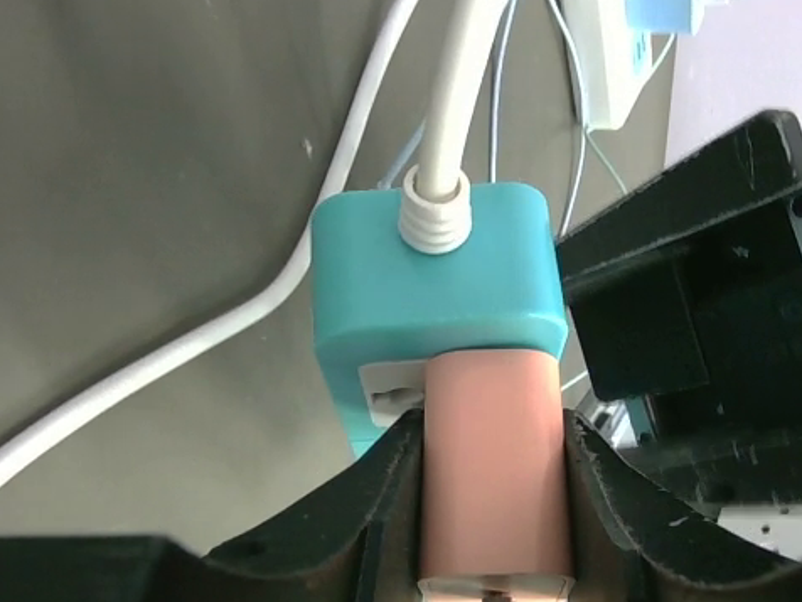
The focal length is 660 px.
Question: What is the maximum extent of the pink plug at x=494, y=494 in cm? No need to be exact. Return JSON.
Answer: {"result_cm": 4}

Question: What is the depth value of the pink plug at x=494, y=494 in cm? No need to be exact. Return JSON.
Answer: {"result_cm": 11}

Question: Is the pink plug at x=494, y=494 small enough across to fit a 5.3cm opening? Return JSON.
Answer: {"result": true}

